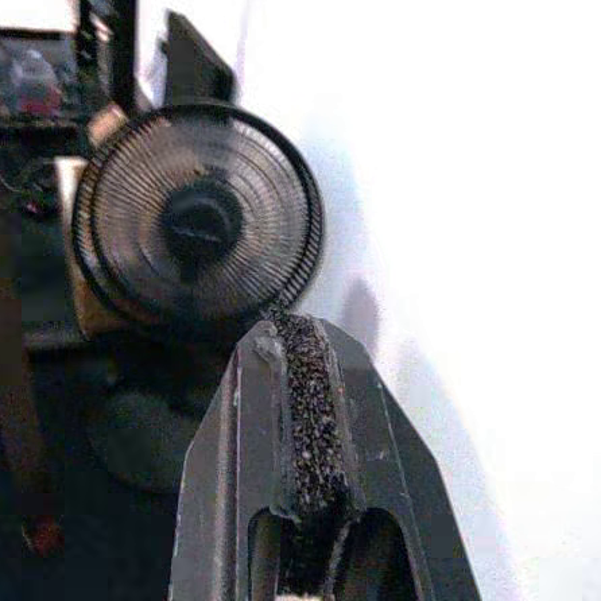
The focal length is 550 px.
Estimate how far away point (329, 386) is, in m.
0.077
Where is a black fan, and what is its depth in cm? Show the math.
Location: (200, 220)
Edges: (91, 286), (300, 157)
Apparent span = sqrt((300 - 91)^2 + (286 - 157)^2) = 246 px
Physical span ≈ 31.6 cm
Distance = focal length * physical span / apparent span = 550 * 31.6 / 246 = 70.7 cm
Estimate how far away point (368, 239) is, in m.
0.736
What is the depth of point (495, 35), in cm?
49.6
